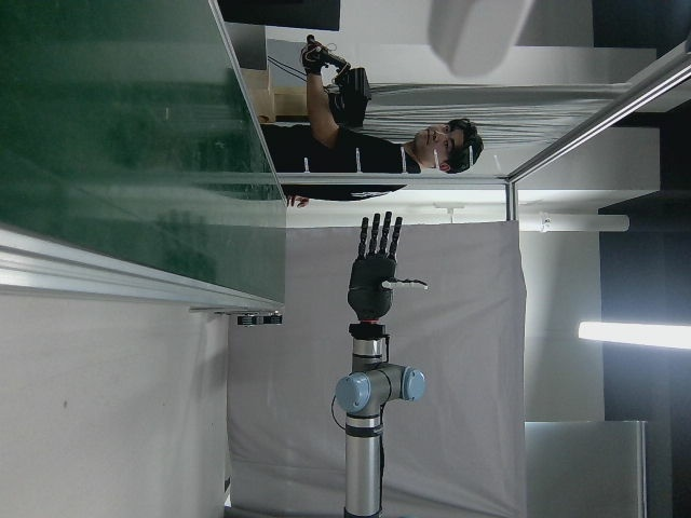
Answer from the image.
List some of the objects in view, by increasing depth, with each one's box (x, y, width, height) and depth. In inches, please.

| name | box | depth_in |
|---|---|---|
| black glove | [348, 212, 55, 110] | 48.2 |
| gray fabric curtain | [228, 222, 298, 296] | 61.0 |

